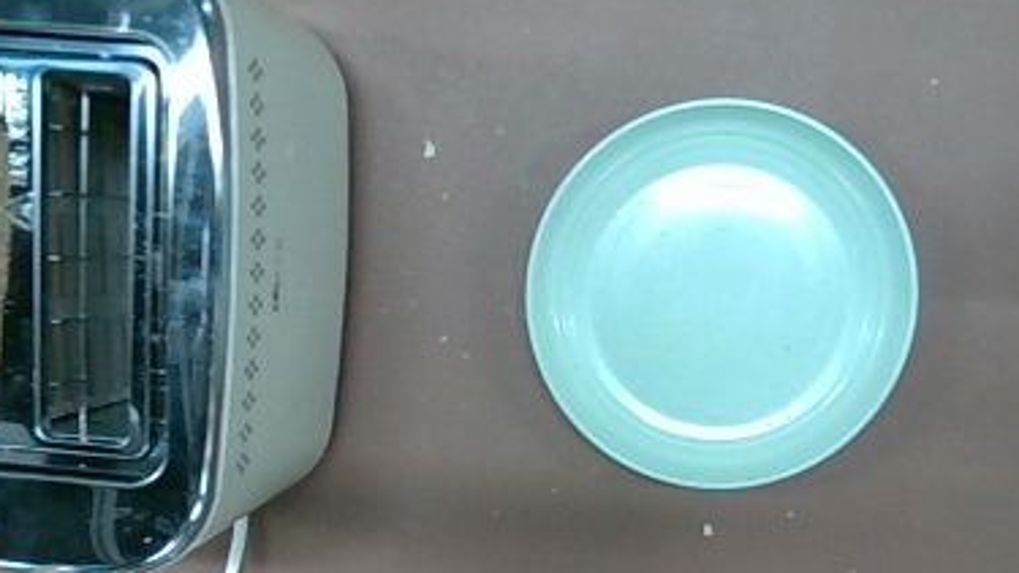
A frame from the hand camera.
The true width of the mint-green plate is 20.0 centimetres.
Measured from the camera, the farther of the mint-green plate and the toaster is the mint-green plate.
